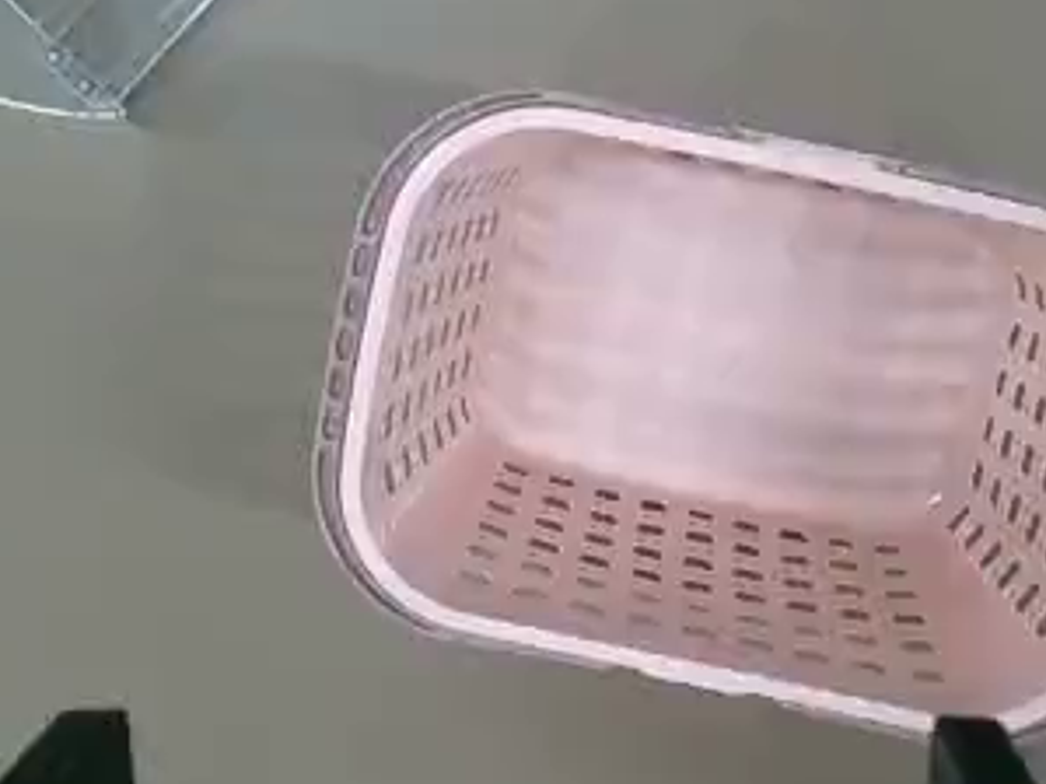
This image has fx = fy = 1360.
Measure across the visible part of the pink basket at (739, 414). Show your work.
True size: about 20.0 cm
Edge pixels: (707, 689), (817, 147)
Size in pixels = sqrt((817 - 707)^2 + (689 - 147)^2) = 553 px
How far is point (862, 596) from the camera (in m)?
0.581
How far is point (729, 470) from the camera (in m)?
0.652
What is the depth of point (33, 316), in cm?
66.0
